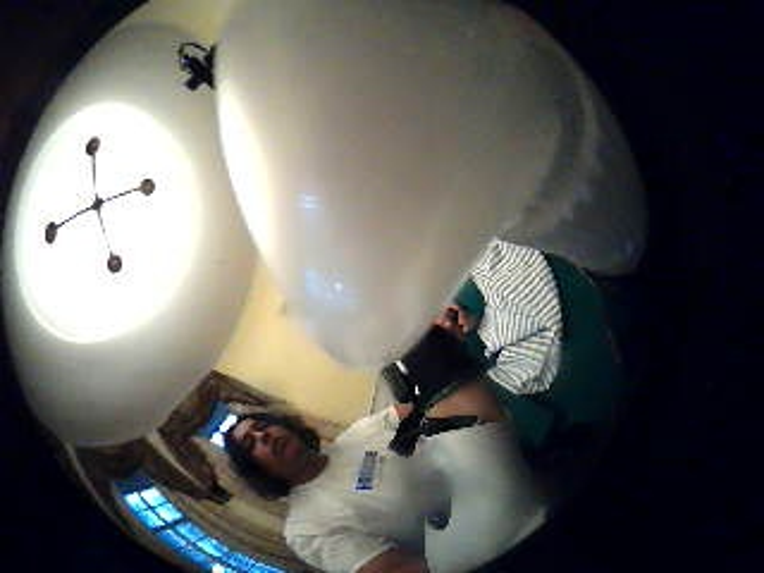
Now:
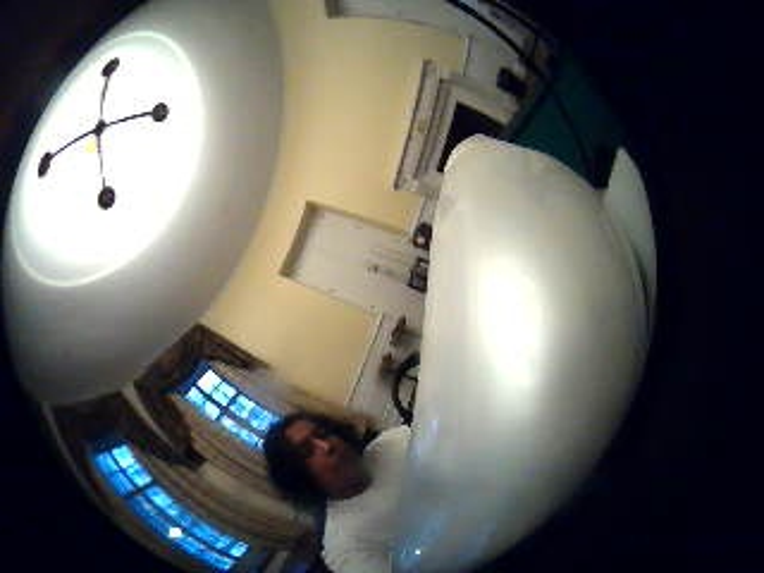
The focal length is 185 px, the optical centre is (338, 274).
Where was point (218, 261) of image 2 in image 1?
[223, 310]
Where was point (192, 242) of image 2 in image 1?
[196, 295]
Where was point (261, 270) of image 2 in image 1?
[263, 316]
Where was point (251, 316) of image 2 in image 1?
[261, 356]
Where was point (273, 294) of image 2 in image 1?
[276, 335]
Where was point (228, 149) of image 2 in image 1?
[215, 207]
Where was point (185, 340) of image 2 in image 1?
[201, 386]
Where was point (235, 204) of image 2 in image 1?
[230, 255]
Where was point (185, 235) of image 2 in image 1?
[189, 290]
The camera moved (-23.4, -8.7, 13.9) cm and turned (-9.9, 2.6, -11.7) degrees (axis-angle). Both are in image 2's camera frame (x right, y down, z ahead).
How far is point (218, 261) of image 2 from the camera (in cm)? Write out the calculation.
Match in image 1: (223, 310)
Lens distortion: too large to triangulate
Depth ≈ 301.1 cm
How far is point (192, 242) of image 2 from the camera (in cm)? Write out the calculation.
Match in image 1: (196, 295)
Lens distortion: too large to triangulate
Depth ≈ 246.1 cm
